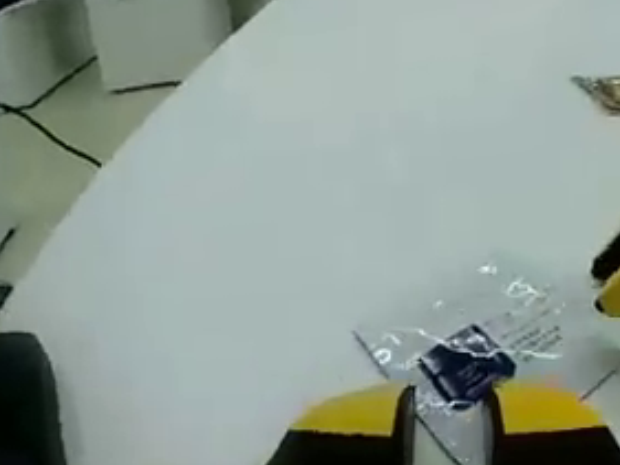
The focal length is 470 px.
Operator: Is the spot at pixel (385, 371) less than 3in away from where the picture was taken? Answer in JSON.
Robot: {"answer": false}
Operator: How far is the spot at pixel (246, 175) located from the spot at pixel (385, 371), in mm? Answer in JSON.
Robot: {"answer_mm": 132}
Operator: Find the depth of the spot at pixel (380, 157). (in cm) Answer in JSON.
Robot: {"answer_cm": 23}
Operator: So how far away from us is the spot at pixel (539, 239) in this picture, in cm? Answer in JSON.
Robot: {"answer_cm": 16}
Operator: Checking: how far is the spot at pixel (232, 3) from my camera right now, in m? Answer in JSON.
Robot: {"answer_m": 2.70}
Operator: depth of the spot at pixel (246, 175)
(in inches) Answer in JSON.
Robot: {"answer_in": 9}
